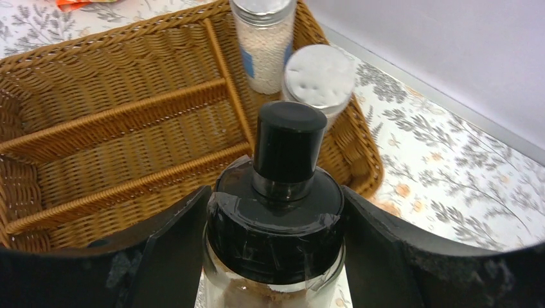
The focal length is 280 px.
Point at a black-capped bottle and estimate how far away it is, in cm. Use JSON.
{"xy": [273, 240], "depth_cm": 9.3}
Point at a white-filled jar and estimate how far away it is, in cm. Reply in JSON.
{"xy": [319, 83], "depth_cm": 21.6}
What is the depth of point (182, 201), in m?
0.118
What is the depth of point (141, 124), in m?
0.344
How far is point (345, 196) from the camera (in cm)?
12.4
